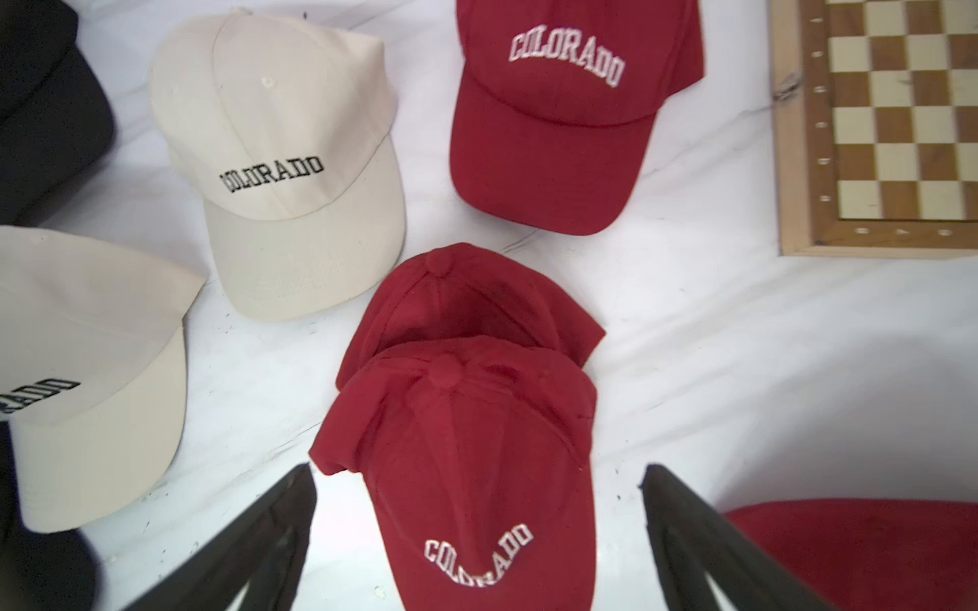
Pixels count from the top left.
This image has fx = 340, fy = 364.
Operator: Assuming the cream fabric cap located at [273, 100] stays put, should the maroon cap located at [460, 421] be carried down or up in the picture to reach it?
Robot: up
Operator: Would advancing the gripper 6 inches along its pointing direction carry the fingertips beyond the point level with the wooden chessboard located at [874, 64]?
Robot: nope
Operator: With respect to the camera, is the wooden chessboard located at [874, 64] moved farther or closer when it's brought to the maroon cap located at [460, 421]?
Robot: closer
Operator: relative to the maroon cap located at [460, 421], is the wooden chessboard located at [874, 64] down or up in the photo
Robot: up
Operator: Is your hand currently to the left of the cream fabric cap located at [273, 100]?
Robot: nope
